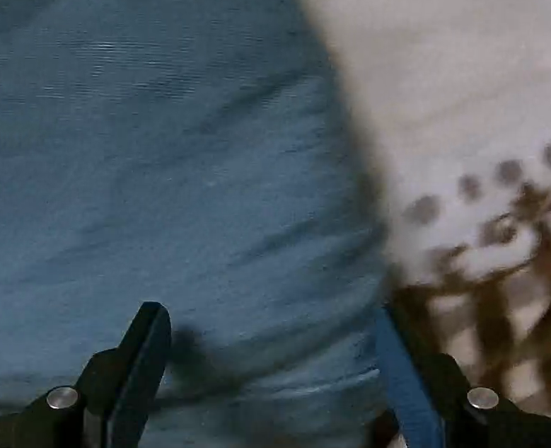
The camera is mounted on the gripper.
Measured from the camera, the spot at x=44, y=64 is 4.6 inches away.
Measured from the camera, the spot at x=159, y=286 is 4.8 inches away.
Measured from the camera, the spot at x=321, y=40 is 4.3 inches away.
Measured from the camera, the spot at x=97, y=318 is 4.9 inches away.
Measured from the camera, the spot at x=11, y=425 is 2.7 inches away.
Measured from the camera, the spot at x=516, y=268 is 4.3 inches away.
